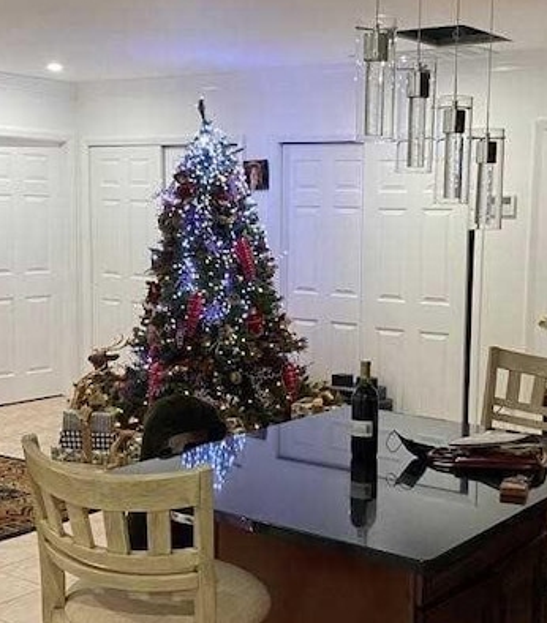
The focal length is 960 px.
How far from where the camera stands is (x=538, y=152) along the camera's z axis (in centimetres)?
595

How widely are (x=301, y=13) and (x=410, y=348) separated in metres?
2.69

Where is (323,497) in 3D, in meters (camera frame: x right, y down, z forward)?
(0.13, 0.46, 2.43)

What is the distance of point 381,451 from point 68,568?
1064mm

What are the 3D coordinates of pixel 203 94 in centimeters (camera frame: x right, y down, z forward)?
(-55, -171, 743)

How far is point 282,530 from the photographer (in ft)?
7.18

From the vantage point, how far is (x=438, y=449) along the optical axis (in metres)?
2.89

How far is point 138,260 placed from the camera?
794cm

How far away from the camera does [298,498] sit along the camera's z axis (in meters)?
2.41

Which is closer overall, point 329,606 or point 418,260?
point 329,606

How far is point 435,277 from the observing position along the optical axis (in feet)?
21.3

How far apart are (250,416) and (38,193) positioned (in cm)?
350

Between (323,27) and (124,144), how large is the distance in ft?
10.1

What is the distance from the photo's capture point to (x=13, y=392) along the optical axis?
314 inches

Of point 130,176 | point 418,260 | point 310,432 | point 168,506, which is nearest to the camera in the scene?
point 168,506

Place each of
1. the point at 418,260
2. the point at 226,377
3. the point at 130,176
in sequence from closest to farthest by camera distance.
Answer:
the point at 226,377 → the point at 418,260 → the point at 130,176

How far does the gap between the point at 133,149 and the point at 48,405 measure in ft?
7.20

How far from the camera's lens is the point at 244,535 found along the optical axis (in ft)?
8.81

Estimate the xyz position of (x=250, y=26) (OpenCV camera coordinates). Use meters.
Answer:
(-0.13, -1.58, 5.22)

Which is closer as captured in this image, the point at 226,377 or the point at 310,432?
the point at 310,432

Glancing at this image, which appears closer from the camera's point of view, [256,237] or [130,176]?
[256,237]

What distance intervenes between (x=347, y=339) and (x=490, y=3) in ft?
10.1

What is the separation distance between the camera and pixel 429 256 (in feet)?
21.3
